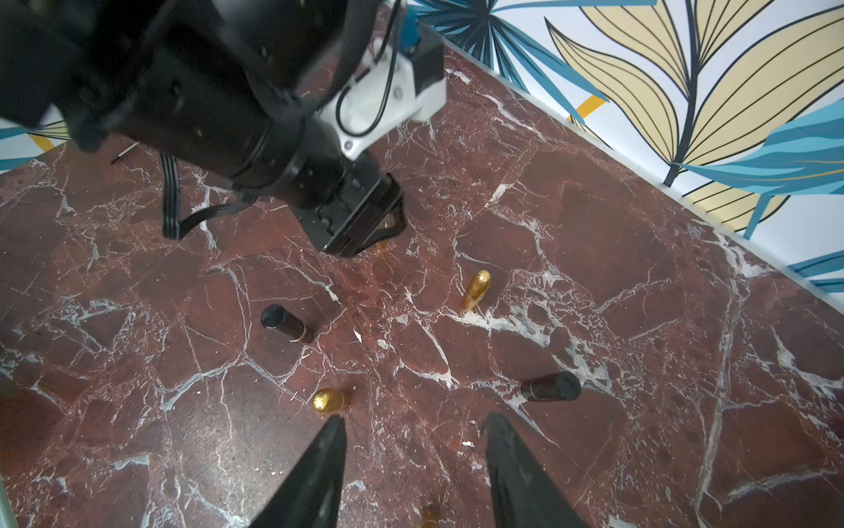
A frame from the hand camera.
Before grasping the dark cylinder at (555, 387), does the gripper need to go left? no
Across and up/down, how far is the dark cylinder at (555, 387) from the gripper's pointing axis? right by 10.8 centimetres / down by 9.8 centimetres
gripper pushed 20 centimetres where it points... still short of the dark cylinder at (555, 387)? no
